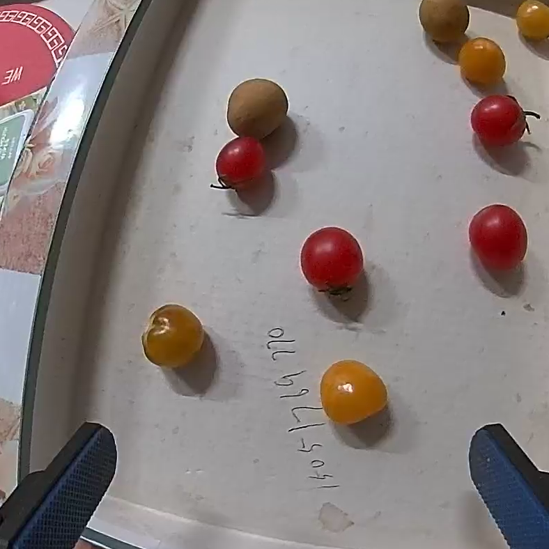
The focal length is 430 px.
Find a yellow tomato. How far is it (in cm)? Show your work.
Position in the image: (351, 391)
Edge pixels: (321, 402), (380, 378)
Size in the image = √((380 − 321)² + (402 − 378)²) = 64 px
Physical size ≈ 2.1 cm
Distance = focal length × physical size ÷ size in the image = 430 × 2.1 ÷ 64 = 14.1 cm
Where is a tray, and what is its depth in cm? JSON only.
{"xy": [216, 495], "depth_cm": 15.1}
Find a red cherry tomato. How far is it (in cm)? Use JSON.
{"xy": [498, 237], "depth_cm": 13.7}
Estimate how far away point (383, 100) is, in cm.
16.7
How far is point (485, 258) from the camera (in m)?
0.14
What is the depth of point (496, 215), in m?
0.14
